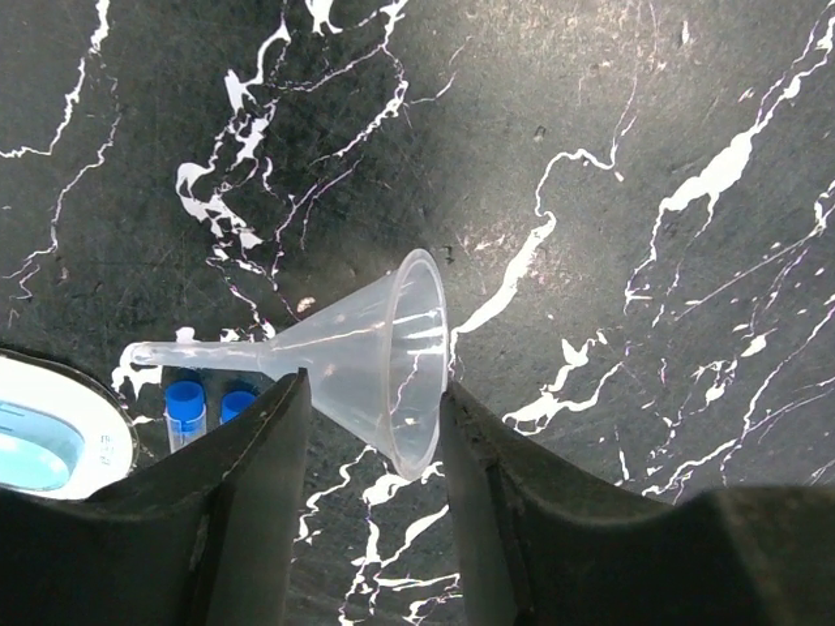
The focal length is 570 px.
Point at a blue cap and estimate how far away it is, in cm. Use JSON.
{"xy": [184, 394], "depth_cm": 19.5}
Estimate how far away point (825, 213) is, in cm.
16.7
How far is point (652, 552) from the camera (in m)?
0.04
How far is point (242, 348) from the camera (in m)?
0.19
